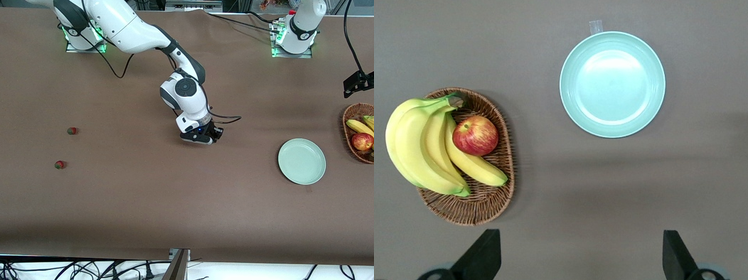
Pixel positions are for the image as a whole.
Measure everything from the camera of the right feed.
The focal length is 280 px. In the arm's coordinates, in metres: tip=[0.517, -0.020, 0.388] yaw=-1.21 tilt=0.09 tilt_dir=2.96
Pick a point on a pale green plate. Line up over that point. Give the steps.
Pale green plate: pixel (612, 84)
Where the gripper would land: (604, 131)
Gap right in the image ≈ 0.017 m
Gap up in the image ≈ 0.090 m
Image right, in the arm's axes = (cos(yaw), sin(yaw)) = (cos(-1.21), sin(-1.21)) = (0.353, -0.936)
Image up, in the arm's axes = (-sin(yaw), cos(yaw)) = (0.936, 0.353)
Move = gap right * image right + gap up * image up = 0.017 * (0.353, -0.936) + 0.090 * (0.936, 0.353) = (0.090, 0.016) m
New position = tip + move = (0.517, -0.020) + (0.090, 0.016) = (0.607, -0.004) m
Distance to move = sqrt(0.090^2 + 0.016^2) = 0.091 m
Lined up already (within 0.02 m)? 0.091 >= 0.02, so no
